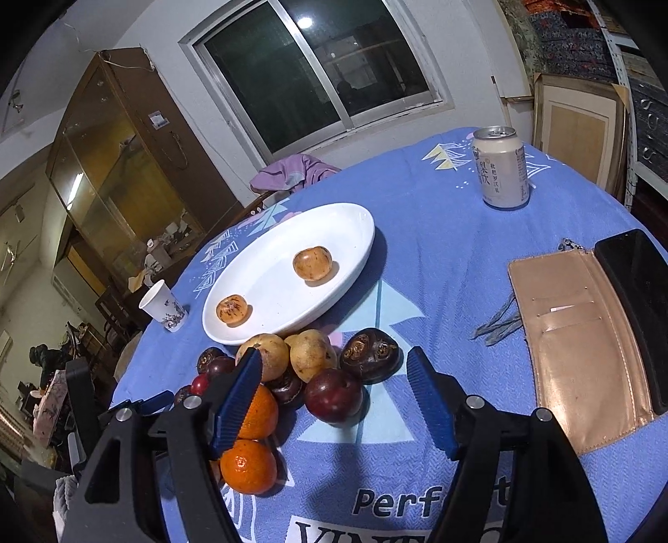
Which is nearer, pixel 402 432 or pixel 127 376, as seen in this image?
pixel 402 432

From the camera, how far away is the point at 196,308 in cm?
43.4

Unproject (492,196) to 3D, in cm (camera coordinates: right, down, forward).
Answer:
(18.4, -10.4, 25.0)

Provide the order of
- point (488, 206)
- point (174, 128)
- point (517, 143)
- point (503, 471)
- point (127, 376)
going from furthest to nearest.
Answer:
point (174, 128) → point (127, 376) → point (488, 206) → point (517, 143) → point (503, 471)

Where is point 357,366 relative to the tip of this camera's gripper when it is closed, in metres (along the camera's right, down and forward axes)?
(0.014, 0.023, 0.050)

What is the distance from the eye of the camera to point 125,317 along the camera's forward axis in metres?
1.48

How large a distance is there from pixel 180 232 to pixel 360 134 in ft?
4.30

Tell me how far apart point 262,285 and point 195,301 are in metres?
0.21

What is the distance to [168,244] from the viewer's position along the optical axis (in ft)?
4.83

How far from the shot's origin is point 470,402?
0.234ft

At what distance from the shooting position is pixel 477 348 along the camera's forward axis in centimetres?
16.1

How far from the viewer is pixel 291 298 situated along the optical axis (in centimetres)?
29.8

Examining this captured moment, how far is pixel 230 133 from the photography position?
121.5 cm

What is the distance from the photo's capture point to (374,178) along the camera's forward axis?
473 millimetres

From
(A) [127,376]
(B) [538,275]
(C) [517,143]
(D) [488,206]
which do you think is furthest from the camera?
(A) [127,376]

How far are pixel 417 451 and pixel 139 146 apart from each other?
1.66 metres

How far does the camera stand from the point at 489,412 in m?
0.07

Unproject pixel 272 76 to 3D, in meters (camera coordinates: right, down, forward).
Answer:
(-0.371, -1.212, 1.098)

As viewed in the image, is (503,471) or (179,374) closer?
(503,471)

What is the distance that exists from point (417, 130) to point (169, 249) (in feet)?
5.33

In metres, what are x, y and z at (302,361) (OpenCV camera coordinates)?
(-0.025, 0.057, 0.184)

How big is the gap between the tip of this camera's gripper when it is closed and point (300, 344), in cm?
6.6

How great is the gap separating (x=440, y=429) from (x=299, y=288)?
0.827ft

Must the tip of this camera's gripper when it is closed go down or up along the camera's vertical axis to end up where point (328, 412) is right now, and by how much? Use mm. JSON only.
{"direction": "down", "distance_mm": 46}

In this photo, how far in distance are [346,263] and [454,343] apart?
161 millimetres

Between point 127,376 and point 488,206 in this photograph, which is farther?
point 127,376

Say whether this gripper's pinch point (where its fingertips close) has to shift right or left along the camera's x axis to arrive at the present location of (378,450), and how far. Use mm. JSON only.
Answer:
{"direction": "right", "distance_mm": 27}
